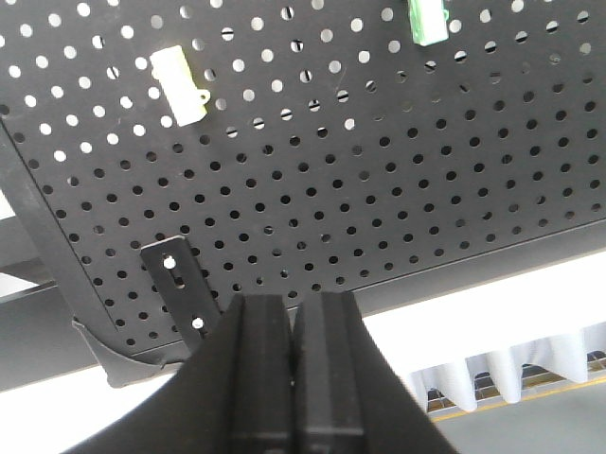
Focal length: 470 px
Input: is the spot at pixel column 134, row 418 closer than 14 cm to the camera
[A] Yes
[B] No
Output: A
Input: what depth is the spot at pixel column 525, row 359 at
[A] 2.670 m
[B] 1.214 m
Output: B
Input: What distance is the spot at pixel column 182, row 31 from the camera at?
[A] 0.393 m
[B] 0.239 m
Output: B
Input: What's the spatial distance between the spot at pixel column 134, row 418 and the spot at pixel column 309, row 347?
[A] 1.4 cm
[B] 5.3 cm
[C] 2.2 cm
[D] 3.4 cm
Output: D
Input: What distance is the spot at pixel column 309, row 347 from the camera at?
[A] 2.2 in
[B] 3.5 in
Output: B
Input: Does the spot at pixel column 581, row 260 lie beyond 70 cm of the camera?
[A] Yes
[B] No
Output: B
